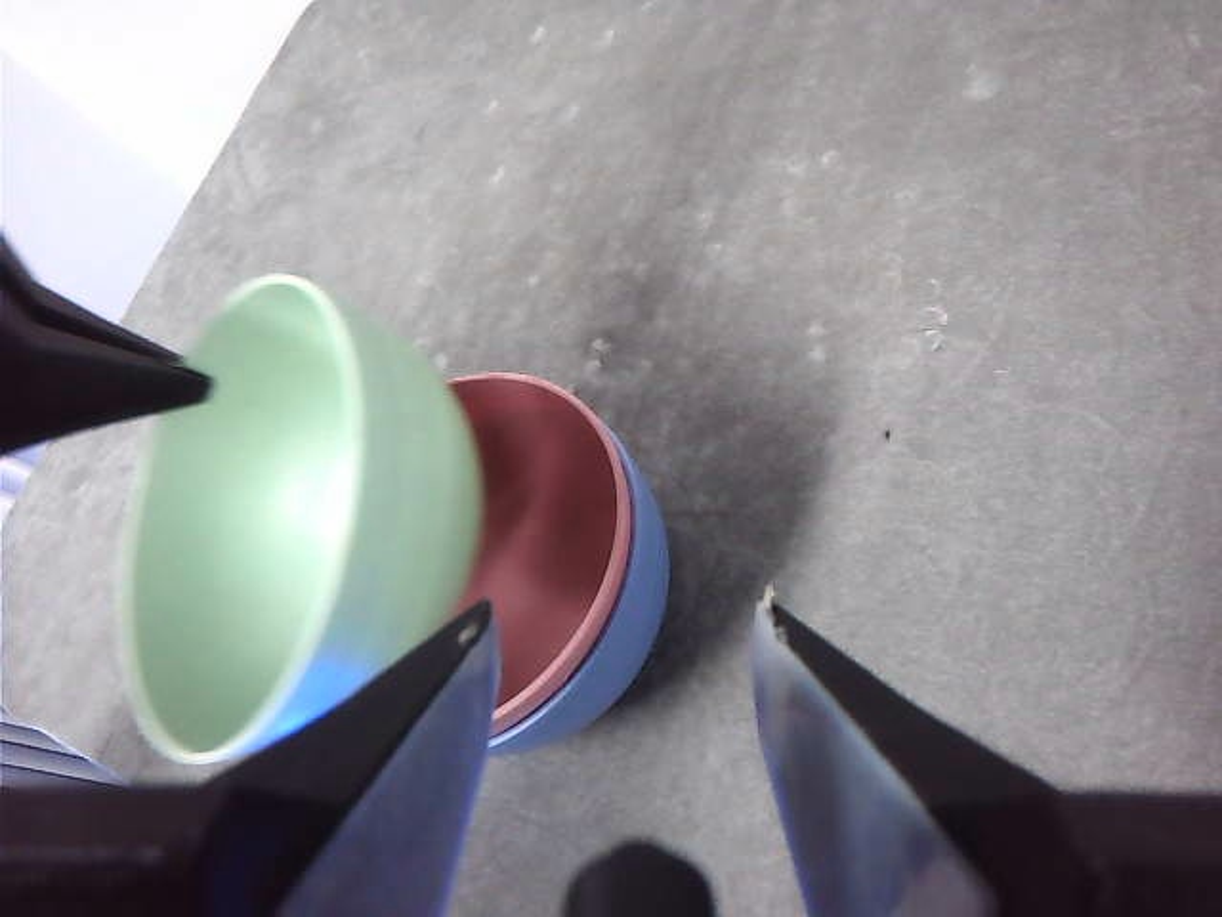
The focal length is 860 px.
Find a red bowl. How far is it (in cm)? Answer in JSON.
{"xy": [552, 514], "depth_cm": 39.7}
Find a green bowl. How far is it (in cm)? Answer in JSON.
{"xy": [289, 507], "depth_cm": 33.4}
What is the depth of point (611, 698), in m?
0.33
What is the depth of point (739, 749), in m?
0.33
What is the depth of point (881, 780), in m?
0.08
